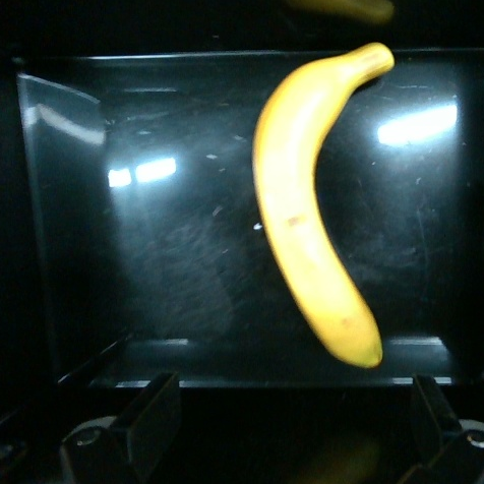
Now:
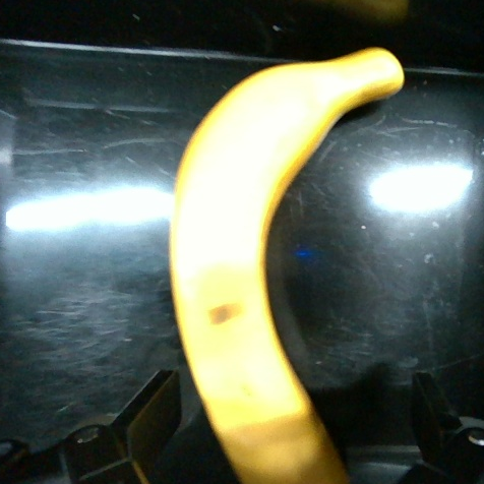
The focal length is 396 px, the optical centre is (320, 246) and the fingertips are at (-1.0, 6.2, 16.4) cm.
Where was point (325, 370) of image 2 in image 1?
[355, 260]
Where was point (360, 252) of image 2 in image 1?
[372, 180]
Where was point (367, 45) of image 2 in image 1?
[368, 41]
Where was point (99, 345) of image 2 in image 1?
[206, 256]
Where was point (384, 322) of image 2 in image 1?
[391, 226]
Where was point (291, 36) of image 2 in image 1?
[317, 37]
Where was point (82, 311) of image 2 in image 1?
[193, 235]
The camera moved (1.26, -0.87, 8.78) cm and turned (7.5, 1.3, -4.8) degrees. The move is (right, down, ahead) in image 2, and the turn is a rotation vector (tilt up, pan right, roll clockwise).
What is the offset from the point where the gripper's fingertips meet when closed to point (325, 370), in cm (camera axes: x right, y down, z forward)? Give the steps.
In image 1: (355, 260)
Lens distortion: small
Without the rotation = (355, 260) rotated by (-7.5, -1.3, 4.8) degrees = (343, 315)
Shift in y = 315 - 370 = -55 px
Pixels from centre = 315 - 246 = 69 px
Depth = (focal length · move down - pixels from centre · move ahead) / shift = (396 · (-0.87) - 69 · 8.78) / (-55) = (-344.52 - 605.82) / (-55) = -950.34 / (-55) = 17.3 cm
Right of the camera = (x - centre x) · depth / focal length = (325 - 320) · 17.3 / 396 = 0.2 cm
Down from the camera = (y - centre y) · depth / focal length = (370 - 246) · 17.3 / 396 = 5.4 cm
Offset = (right, down, depth) - fingertips = (0.2, 5.4, 17.3) - (-1.0, 6.2, 16.4) = (1.2, -0.8, 0.9) cm
Between the fingers? maybe
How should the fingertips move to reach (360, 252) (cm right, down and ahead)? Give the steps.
In image 1: (372, 180)
Lens distortion: small, but the point shifts too little to triangulate reliably
Estimated depth ≈ 17.0 cm
Right of the camera = (x - centre x) · depth / focal length = (360 - 320) · 17.0 / 396 = 1.7 cm
Down from the camera = (y - centre y) · depth / focal length = (252 - 246) · 17.0 / 396 = 0.3 cm
Offset = (right, down, depth) - fingertips = (1.7, 0.3, 17.0) - (-1.0, 6.2, 16.4) = (2.7, -5.9, 0.6) cm
Between the fingers? no
